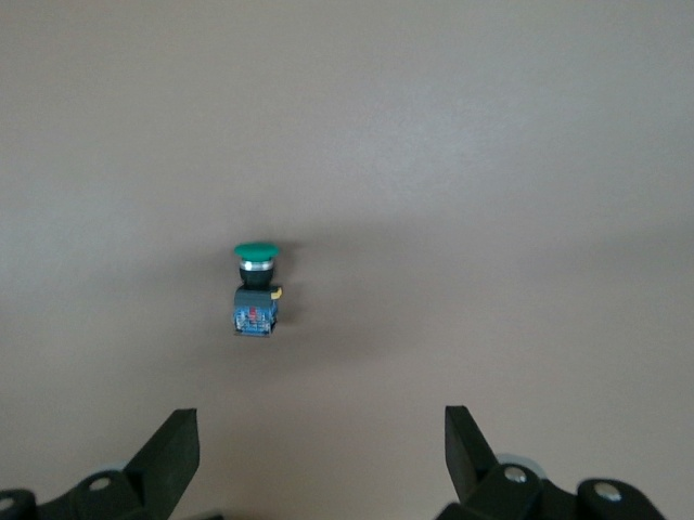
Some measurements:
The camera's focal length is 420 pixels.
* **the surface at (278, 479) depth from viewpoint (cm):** 42.3
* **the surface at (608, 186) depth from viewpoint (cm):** 36.2
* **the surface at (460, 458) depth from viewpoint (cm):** 12.7
